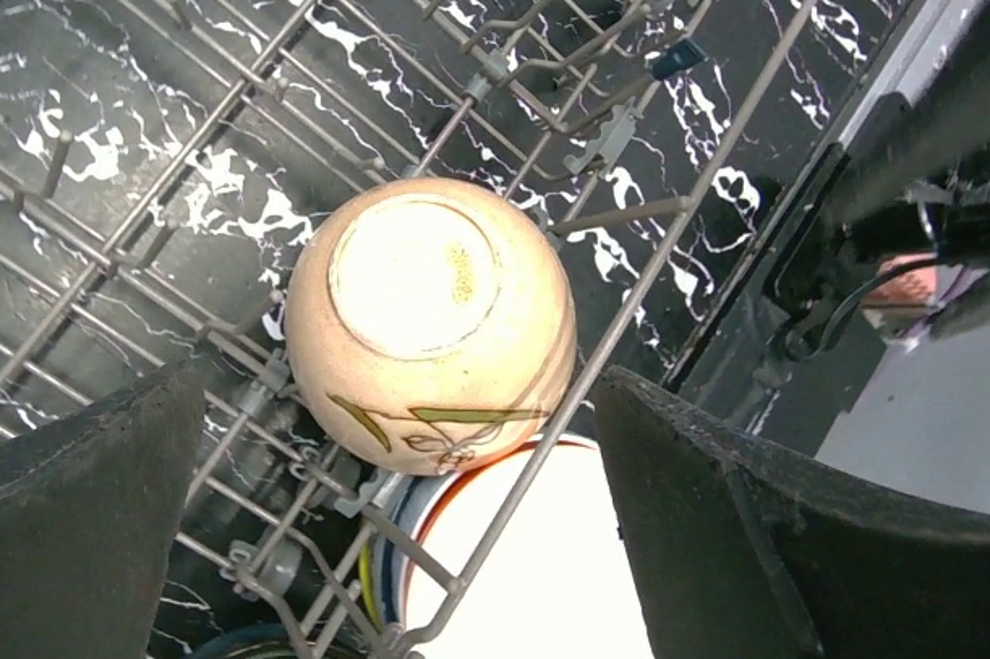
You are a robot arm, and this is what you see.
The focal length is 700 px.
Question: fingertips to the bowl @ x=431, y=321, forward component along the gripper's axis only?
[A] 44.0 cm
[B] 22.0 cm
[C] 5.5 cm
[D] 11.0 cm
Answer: C

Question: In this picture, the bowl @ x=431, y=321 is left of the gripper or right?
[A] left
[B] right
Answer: B

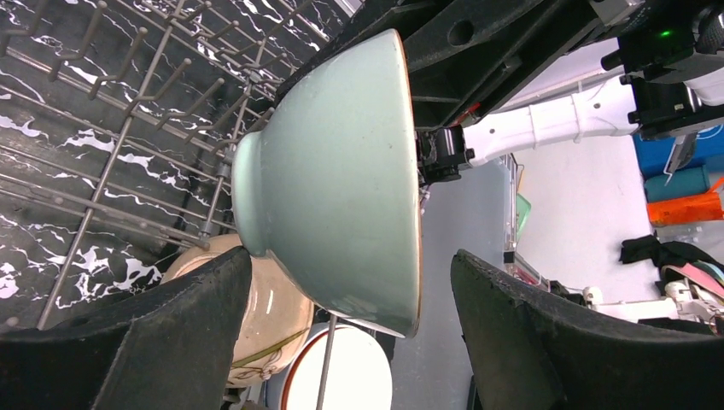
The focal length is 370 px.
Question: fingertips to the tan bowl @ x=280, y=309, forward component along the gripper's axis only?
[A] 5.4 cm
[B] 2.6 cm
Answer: B

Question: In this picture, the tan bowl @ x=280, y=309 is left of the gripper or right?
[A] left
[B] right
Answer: A

